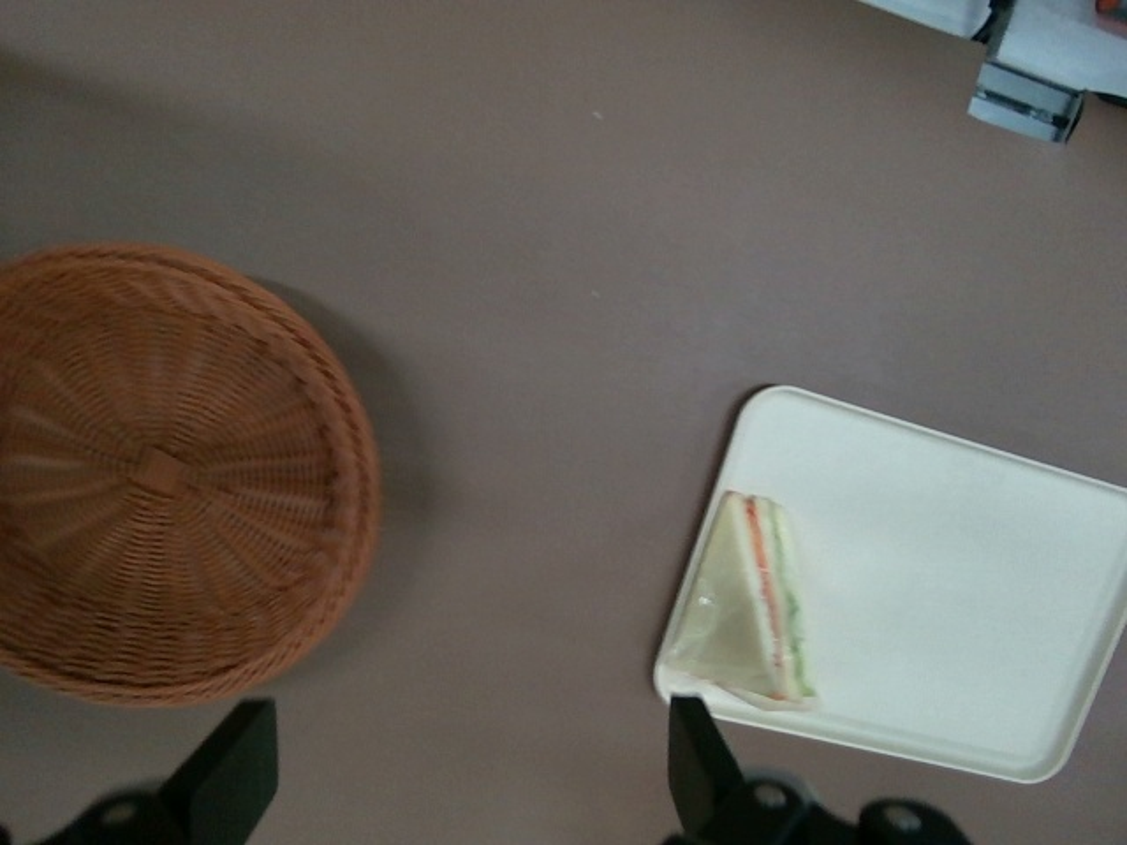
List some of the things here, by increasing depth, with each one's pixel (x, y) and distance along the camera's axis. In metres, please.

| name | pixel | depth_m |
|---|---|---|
| brown wicker basket | [189, 493] | 0.457 |
| wrapped sandwich | [738, 634] | 0.533 |
| white tray | [965, 602] | 0.559 |

